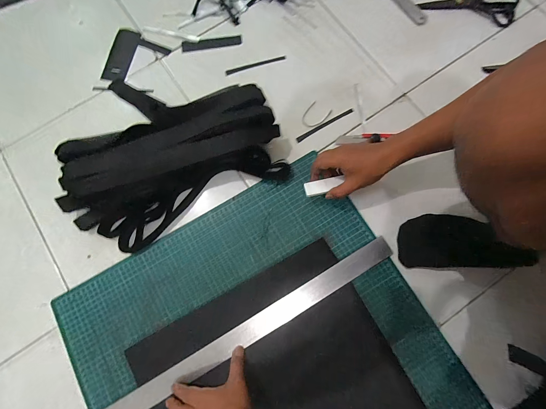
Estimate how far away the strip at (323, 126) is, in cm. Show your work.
Endpoints: (296, 141), (352, 109)
Actual span: about 14.0 cm
Span in pixels = sqrt((352 - 296)^2 + (141 - 109)^2) = 64 px
Focal length: about 250 px
Depth = focal length * actual span / span in pixels = 250 * 14.0 / 64 = 54.7 cm
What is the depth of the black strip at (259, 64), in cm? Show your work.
Endpoints: (225, 73), (286, 56)
Actual span: about 14.7 cm
Span in pixels = sqrt((286 - 225)^2 + (73 - 56)^2) = 63 px
Depth = focal length * actual span / span in pixels = 250 * 14.7 / 63 = 58.3 cm
